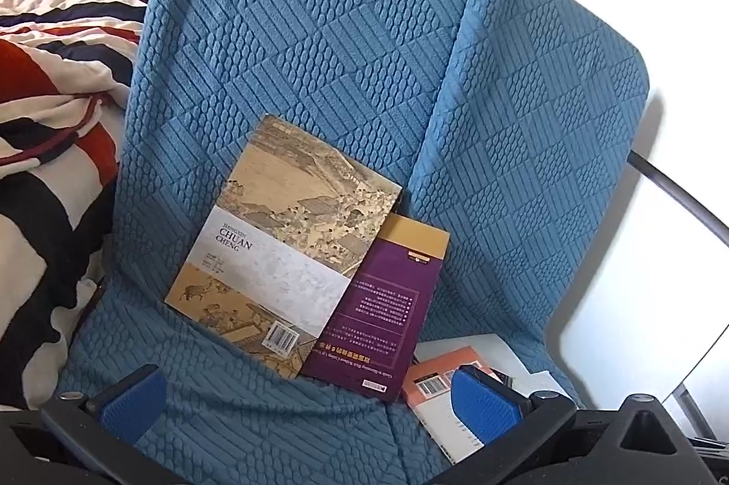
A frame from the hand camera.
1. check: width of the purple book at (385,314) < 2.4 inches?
No.
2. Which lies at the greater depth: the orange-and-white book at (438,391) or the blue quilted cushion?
The orange-and-white book.
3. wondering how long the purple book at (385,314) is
8.4 inches.
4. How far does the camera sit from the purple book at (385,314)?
19.8 inches.
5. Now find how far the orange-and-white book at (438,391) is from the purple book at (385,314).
5.2 inches.
